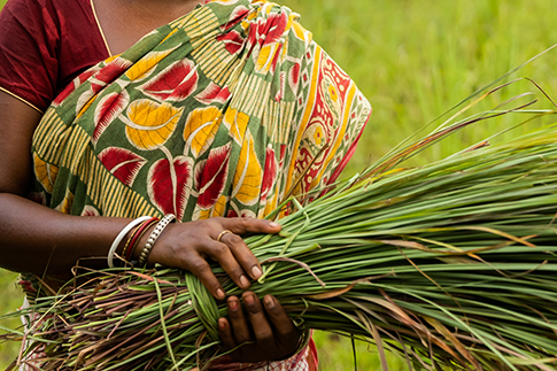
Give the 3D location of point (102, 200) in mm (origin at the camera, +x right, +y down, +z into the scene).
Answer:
(-217, 18, 1238)

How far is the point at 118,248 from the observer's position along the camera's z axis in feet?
3.82

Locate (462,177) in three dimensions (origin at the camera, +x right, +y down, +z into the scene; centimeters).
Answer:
(24, -1, 123)

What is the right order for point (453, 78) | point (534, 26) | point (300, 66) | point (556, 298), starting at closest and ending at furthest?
1. point (556, 298)
2. point (300, 66)
3. point (453, 78)
4. point (534, 26)

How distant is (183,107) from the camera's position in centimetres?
124

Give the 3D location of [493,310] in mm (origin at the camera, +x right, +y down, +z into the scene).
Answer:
(253, 147, 1132)

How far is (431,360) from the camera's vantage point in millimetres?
1129

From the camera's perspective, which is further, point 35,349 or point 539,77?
point 539,77

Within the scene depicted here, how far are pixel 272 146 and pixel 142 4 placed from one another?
26 cm

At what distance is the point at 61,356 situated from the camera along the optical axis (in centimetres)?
123

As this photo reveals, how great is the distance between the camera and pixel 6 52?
123 centimetres

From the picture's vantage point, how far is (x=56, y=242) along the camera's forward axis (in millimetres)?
1189

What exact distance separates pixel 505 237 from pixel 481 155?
0.44ft

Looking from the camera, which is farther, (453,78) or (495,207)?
(453,78)

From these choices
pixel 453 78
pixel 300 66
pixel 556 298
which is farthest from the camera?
pixel 453 78

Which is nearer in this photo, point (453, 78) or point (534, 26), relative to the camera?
point (453, 78)

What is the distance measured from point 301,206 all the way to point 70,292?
309 mm

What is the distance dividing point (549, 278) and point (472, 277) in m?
0.09

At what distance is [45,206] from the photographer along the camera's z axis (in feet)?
4.19

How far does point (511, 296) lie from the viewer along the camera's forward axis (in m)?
1.16

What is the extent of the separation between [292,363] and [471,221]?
1.27 feet

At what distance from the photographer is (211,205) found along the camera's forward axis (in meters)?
1.25

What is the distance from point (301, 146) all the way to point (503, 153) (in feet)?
0.92
